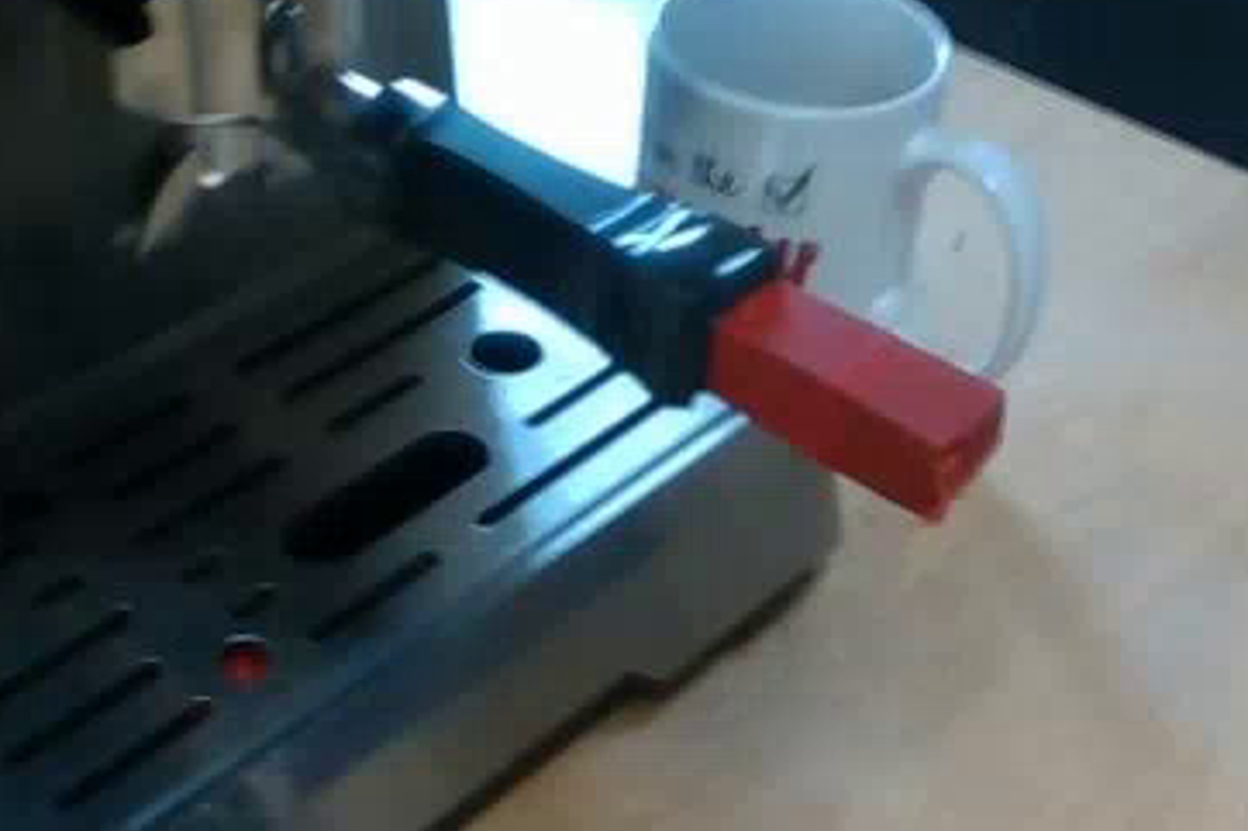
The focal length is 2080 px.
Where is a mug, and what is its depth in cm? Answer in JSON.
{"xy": [815, 136], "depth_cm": 52.8}
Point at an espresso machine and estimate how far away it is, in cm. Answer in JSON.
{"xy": [677, 584], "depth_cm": 46.9}
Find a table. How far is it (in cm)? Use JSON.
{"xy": [1142, 722], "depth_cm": 50.1}
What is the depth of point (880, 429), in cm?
32.5
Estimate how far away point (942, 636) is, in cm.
51.9
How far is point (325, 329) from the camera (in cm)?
50.2
